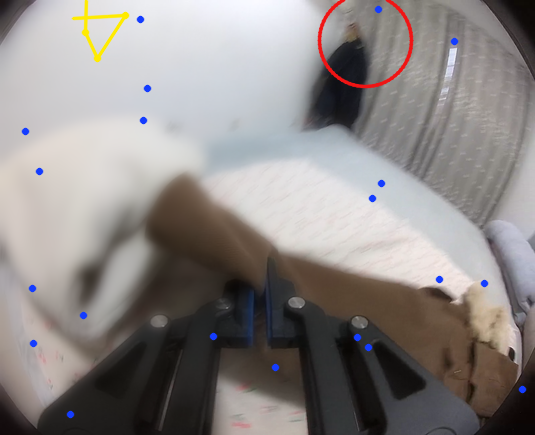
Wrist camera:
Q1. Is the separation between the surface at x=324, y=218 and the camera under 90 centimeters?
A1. Yes.

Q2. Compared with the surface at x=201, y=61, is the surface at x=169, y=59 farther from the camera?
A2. No.

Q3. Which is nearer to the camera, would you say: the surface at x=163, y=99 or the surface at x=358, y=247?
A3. The surface at x=358, y=247.

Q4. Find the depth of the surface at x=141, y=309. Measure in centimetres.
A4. 17.2 centimeters.

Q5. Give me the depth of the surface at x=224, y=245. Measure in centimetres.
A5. 9.8 centimeters.

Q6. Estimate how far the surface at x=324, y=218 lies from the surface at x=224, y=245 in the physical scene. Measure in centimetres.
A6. 34.3 centimeters.

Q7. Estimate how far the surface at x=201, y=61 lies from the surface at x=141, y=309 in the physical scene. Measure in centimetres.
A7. 115.2 centimeters.

